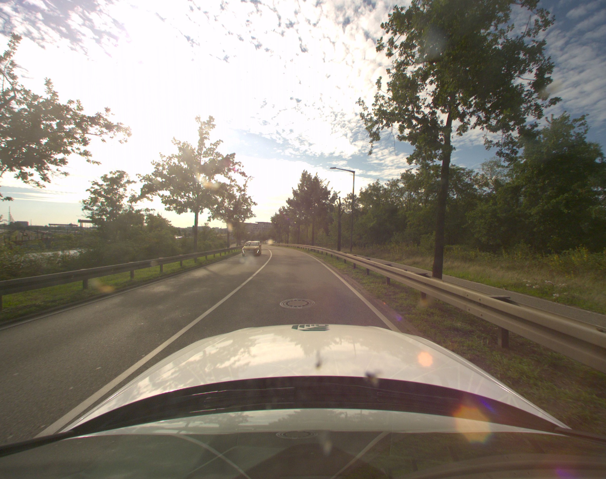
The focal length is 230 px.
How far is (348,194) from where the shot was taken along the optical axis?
4688 centimetres

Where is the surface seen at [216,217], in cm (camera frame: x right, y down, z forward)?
(-1198, -273, 2991)

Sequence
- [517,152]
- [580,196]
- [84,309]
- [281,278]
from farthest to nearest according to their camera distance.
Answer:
[580,196], [281,278], [84,309], [517,152]

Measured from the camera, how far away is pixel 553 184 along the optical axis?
48.8 ft

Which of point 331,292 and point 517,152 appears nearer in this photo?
point 517,152

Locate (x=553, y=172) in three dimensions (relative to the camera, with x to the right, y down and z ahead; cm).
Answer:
(1585, -417, 1461)

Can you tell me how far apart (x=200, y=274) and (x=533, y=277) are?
1234 centimetres

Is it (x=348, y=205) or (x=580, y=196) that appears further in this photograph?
(x=348, y=205)

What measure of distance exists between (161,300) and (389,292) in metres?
6.13

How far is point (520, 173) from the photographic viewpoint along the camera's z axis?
728 inches

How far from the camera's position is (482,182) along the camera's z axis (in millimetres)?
29752

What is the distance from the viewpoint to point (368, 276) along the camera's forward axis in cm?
829

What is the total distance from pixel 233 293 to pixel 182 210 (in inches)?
406

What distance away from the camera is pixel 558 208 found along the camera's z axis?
14.0 meters

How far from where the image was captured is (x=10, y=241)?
821cm

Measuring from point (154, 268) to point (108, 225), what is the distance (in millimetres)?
6313

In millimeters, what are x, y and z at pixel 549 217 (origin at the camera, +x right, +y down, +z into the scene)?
(15166, -1269, 14191)

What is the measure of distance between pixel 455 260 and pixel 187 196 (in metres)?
17.3

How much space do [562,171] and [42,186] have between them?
2578 cm

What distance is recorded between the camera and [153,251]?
55.6ft

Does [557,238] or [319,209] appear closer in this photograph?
[557,238]

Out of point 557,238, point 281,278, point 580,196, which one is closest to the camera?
point 281,278

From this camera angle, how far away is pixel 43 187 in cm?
737
